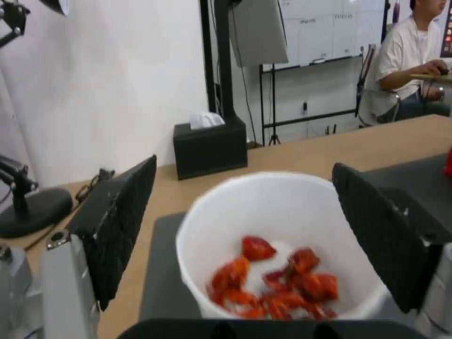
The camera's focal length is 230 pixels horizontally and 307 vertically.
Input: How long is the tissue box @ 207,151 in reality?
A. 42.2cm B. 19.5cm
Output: B.
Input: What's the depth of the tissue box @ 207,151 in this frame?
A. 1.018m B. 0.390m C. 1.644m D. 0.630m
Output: D.
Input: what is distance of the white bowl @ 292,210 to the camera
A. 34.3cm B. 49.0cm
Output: A.
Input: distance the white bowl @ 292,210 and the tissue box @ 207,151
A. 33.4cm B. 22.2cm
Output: A.
